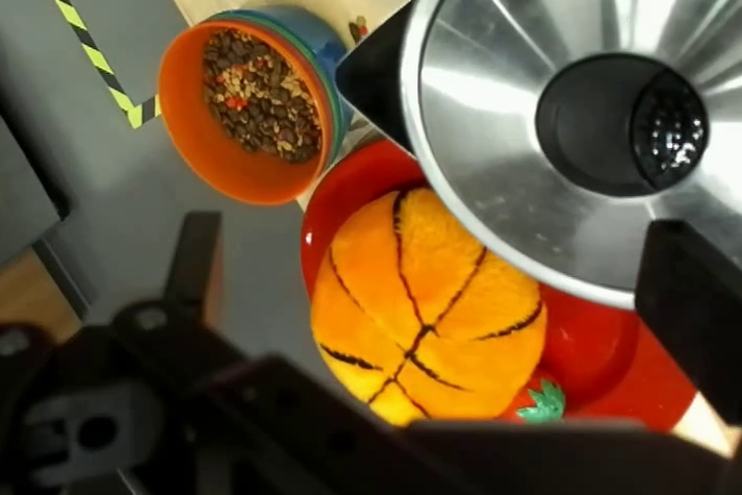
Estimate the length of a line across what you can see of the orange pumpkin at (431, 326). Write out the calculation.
Actual size: about 13.7 cm
Endpoints: (332, 240), (513, 398)
Size in pixels = sqrt((513 - 332)^2 + (398 - 240)^2) = 240 px
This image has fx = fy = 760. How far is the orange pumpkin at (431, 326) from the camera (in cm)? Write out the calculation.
Distance = focal length * actual size / size in pixels = 760 * 13.7 / 240 = 43.4 cm
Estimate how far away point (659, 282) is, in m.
0.15
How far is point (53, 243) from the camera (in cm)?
261.5
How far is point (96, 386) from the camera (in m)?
0.11
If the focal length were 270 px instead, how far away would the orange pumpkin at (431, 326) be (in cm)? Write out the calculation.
Distance = focal length * actual size / size in pixels = 270 * 13.7 / 240 = 15.4 cm
